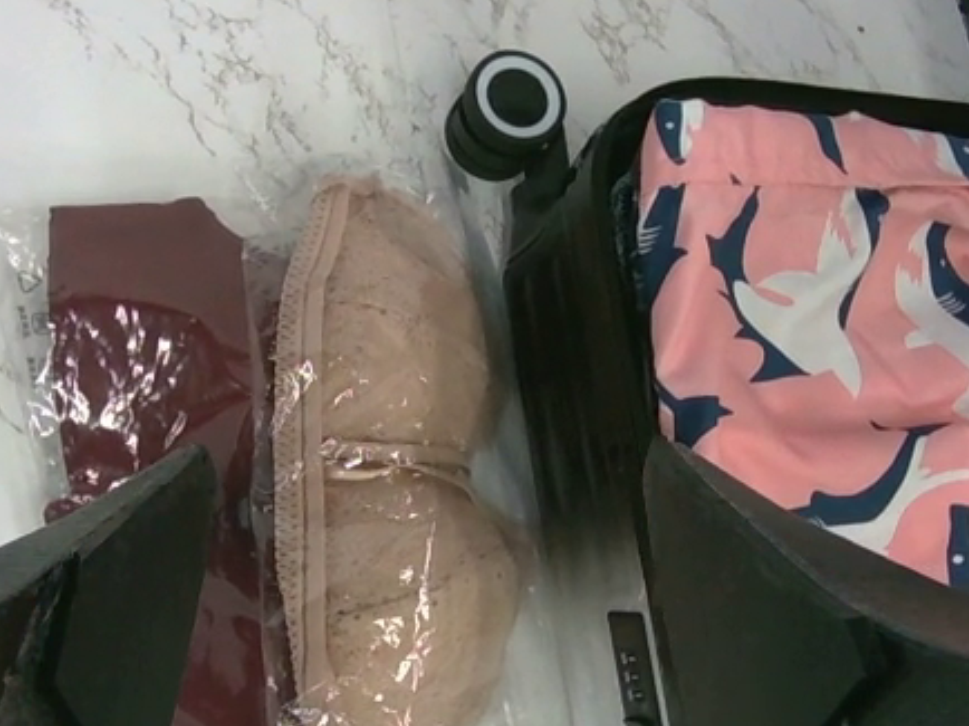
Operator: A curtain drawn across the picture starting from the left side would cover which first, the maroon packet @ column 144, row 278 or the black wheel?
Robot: The maroon packet.
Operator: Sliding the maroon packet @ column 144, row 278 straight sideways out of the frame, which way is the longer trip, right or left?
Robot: Right.
